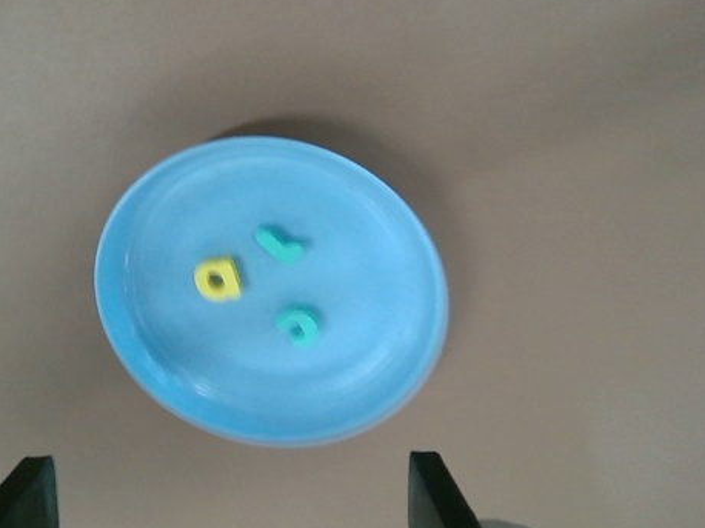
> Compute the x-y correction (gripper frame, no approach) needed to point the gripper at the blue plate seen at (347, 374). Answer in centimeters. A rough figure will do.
Move 6cm to the right and 4cm down.
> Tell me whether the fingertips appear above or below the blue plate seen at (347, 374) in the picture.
In the picture, the fingertips are below the blue plate seen at (347, 374).
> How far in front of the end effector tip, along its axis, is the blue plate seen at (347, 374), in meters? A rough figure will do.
0.21m from the fingertips.
